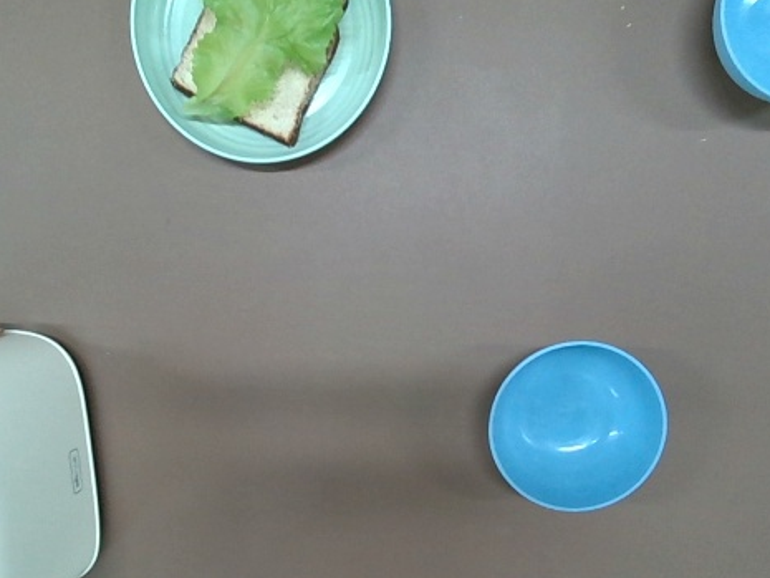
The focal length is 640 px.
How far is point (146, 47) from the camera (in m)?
0.490
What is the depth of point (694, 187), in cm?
49.7
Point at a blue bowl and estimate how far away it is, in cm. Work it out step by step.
Pixel: (577, 431)
Opposite edges: (489, 426), (666, 426)
Size in pixels = 666 - 489 = 177 px
Actual size: about 13.3 cm
Depth = focal length * actual size / size in pixels = 640 * 13.3 / 177 = 48.1 cm
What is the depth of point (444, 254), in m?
0.520
